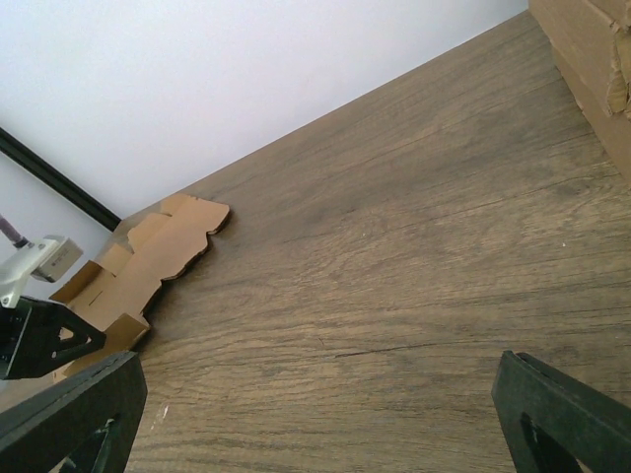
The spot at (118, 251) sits 27.0 in from the camera.
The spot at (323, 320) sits 12.3 in from the camera.
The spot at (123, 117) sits 28.0 in from the camera.
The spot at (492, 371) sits 8.3 in from the camera.
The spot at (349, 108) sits 21.6 in from the camera.
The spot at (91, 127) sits 29.3 in from the camera.
